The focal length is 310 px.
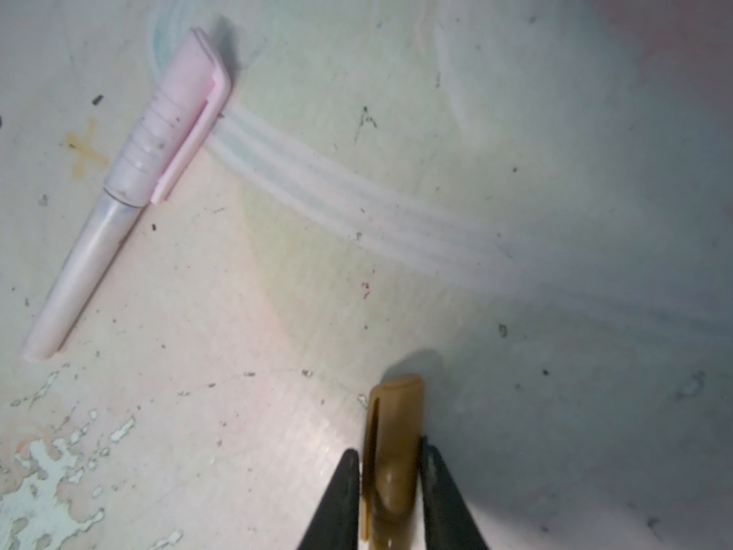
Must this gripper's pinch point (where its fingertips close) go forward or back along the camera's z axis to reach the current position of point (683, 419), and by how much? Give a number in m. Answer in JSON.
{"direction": "back", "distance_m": 0.019}

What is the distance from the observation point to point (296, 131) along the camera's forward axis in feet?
0.34

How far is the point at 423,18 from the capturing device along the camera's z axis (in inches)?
3.58

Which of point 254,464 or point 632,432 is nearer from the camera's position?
point 632,432

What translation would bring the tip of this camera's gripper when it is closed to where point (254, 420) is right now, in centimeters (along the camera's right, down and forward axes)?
(-4.5, -0.6, 1.9)

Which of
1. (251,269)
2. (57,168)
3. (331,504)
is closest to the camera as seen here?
(331,504)

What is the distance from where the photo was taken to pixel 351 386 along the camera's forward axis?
0.10m

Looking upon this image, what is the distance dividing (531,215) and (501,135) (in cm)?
2.2

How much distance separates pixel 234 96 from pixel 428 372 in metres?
0.11

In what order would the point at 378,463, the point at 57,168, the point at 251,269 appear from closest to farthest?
the point at 378,463, the point at 251,269, the point at 57,168

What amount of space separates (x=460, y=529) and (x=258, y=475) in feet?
0.27

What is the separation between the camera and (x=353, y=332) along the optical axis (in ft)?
0.33

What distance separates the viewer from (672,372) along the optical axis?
74mm

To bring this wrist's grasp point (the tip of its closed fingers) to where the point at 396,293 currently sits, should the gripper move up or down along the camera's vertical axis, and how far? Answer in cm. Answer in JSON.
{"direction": "up", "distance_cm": 4.9}

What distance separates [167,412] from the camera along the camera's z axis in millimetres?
123

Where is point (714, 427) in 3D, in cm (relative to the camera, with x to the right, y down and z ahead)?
(8.8, 3.6, 7.1)

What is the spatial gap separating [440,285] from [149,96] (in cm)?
12.3

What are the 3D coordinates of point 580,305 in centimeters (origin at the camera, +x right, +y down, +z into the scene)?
(5.8, 0.8, 8.0)

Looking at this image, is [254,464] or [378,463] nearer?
[378,463]

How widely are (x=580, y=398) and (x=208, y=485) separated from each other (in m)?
0.13

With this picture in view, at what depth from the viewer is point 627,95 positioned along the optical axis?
7.6cm

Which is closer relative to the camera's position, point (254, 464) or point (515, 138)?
point (515, 138)

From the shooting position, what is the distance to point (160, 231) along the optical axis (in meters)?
0.12

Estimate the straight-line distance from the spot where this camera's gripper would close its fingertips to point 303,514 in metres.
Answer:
0.04

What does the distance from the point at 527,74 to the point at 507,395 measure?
83mm

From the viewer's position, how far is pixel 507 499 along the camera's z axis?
86mm

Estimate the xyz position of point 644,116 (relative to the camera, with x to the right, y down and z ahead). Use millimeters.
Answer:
(70, -37, 75)
